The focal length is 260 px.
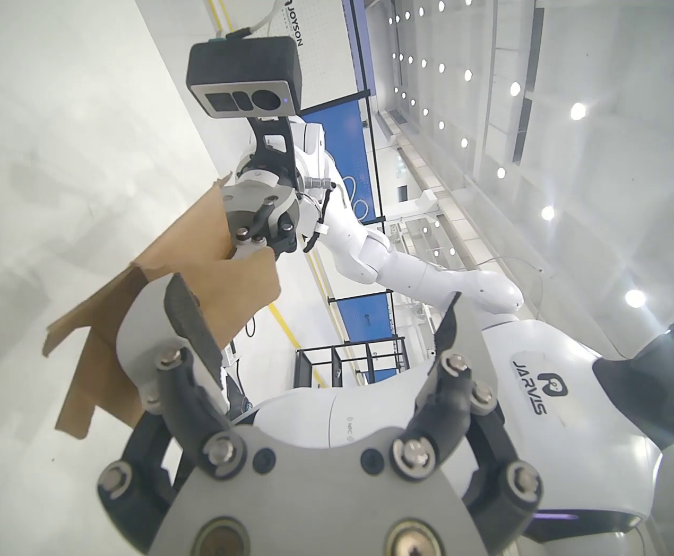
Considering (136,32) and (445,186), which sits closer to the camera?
(136,32)

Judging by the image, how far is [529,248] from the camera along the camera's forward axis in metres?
4.426

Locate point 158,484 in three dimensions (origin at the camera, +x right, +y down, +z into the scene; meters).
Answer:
(-0.047, 0.055, 0.060)

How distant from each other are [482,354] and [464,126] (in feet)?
21.549

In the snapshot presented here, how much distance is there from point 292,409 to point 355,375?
3.571 meters

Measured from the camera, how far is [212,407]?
0.067 metres

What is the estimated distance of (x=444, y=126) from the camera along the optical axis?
19.279 feet

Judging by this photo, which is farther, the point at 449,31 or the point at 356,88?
the point at 449,31

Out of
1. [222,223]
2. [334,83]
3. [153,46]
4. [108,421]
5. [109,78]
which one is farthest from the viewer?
[334,83]

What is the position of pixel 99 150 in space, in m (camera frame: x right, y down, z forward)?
(-0.303, -0.164, 0.292)

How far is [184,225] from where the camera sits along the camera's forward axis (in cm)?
12.2

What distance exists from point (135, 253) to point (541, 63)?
17.866ft

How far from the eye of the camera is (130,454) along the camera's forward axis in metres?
0.061

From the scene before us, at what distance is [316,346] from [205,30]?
3.296 meters

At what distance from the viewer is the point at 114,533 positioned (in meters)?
0.222

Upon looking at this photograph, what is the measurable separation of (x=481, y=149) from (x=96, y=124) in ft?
20.108

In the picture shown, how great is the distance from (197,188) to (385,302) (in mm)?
3806

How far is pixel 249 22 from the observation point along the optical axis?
6.912ft

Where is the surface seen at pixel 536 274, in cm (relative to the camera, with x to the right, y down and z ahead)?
(339.0, -6.0, 435.9)

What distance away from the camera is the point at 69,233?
24.6 centimetres

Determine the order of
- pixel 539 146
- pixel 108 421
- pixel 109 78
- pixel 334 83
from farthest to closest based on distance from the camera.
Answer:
1. pixel 539 146
2. pixel 334 83
3. pixel 109 78
4. pixel 108 421

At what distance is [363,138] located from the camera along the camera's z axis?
9.123 feet

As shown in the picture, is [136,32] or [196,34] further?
[196,34]
